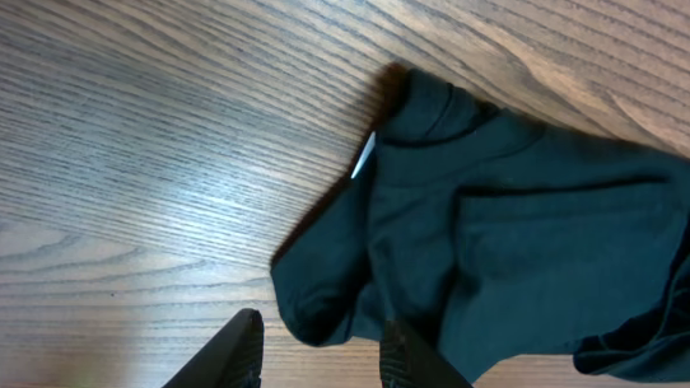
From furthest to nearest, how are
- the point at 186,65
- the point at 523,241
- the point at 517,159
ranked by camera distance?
the point at 523,241 → the point at 517,159 → the point at 186,65

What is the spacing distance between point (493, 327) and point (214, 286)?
17.7cm

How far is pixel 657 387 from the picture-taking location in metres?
0.455

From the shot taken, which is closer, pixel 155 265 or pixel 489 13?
pixel 489 13

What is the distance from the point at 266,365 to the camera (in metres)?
0.283

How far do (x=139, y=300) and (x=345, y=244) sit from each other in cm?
11.8

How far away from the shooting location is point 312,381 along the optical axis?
12.02 inches

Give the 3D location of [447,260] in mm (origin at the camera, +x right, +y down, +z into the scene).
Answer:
(59, 38, 243)

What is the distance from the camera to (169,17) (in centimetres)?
14.9

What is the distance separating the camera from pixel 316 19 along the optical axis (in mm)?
162

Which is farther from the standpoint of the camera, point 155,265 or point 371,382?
point 371,382

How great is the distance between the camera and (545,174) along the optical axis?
0.228 meters

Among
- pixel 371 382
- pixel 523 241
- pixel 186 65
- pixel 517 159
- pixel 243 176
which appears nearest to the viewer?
pixel 186 65

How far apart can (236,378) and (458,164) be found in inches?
6.50

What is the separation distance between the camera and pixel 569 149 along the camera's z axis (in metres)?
0.226

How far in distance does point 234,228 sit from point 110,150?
0.227ft

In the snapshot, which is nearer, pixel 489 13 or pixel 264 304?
pixel 489 13

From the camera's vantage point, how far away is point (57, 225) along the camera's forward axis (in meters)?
0.186

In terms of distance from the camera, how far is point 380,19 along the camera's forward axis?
0.168 metres

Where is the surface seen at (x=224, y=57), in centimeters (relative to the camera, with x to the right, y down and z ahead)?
(-4.8, -5.4, 16.2)

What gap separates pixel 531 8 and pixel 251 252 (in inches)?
7.02

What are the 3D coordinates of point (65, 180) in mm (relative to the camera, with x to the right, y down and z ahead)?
(-123, -6, 174)

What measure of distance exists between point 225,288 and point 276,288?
29mm
